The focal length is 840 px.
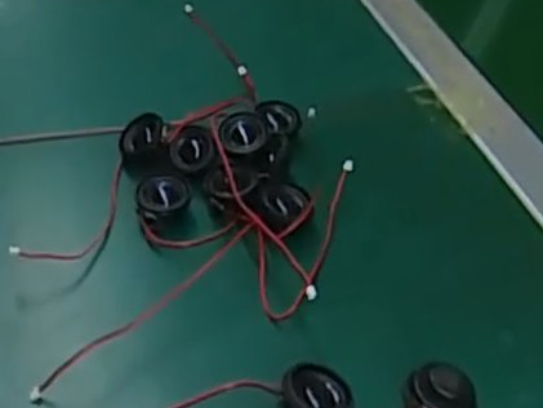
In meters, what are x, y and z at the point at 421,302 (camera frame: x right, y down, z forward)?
(0.075, 0.050, 0.439)

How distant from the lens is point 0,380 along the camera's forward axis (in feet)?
1.285

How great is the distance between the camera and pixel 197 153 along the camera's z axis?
48.5 centimetres

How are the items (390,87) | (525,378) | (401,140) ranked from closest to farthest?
(525,378) < (401,140) < (390,87)

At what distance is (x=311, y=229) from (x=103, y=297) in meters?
0.118

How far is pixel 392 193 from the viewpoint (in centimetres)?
47.9

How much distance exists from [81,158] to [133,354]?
138 mm

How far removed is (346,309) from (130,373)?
0.115 meters

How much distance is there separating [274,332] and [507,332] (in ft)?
0.378

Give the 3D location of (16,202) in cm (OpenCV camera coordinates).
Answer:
(-14.7, -0.1, 47.3)

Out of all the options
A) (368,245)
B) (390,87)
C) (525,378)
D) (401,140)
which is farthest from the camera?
(390,87)

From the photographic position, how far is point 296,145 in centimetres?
49.9

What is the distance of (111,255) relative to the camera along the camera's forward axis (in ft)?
1.478

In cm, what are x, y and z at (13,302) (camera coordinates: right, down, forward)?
(-13.6, 5.2, 43.4)

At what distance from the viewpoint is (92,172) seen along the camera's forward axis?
491 millimetres

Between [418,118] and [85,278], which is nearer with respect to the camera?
[85,278]

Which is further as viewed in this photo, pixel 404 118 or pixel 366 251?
pixel 404 118

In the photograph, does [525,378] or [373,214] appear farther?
[373,214]

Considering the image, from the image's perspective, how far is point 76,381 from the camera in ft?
1.318

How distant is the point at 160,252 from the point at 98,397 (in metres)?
0.082

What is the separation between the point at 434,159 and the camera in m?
0.515

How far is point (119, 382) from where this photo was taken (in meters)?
0.412

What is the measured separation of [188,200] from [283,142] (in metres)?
0.065
